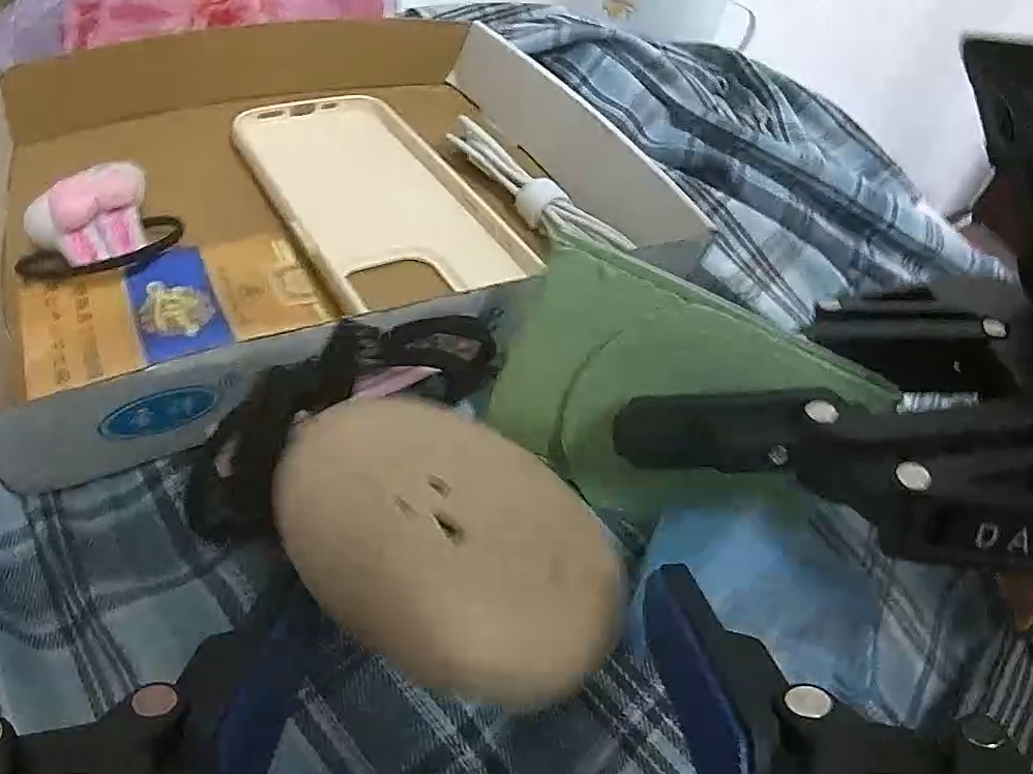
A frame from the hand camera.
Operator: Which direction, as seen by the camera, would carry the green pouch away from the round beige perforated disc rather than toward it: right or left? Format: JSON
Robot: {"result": "right"}
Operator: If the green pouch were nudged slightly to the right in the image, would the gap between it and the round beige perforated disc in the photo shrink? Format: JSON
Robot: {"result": "no"}
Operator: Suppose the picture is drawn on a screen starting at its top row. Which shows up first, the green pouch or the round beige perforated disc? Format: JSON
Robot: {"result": "the green pouch"}
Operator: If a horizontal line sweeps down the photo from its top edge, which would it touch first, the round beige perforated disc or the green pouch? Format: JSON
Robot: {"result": "the green pouch"}
